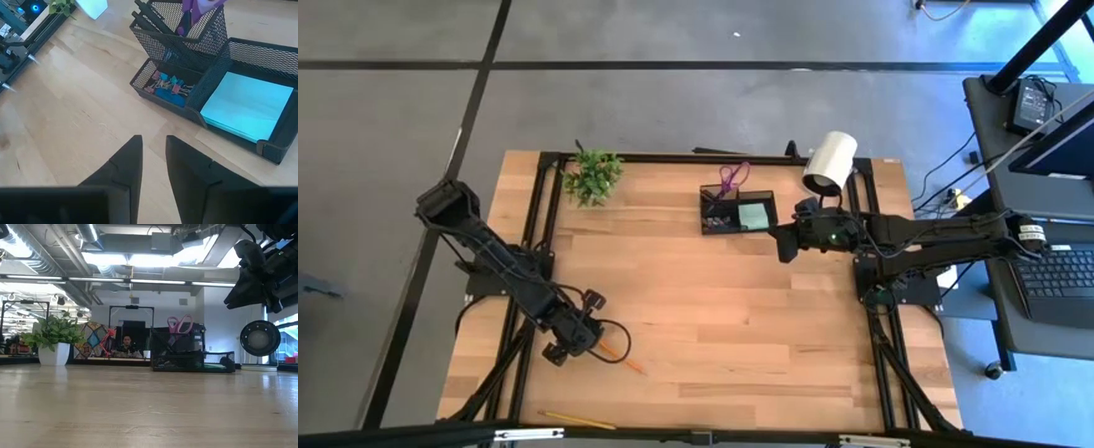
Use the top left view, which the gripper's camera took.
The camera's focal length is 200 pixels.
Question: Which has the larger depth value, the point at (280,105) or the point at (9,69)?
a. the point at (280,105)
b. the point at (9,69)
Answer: b

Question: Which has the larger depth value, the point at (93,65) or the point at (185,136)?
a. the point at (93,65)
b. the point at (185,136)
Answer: a

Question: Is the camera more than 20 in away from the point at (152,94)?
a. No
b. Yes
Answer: a

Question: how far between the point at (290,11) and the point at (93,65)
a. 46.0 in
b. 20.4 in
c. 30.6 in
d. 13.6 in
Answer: d

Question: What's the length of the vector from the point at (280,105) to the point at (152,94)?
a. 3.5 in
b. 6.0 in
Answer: b

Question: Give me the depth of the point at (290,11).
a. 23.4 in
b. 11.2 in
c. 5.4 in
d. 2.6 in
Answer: b

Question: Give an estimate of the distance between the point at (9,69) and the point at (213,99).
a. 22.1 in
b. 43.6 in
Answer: a

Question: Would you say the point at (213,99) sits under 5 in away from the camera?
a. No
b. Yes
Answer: a

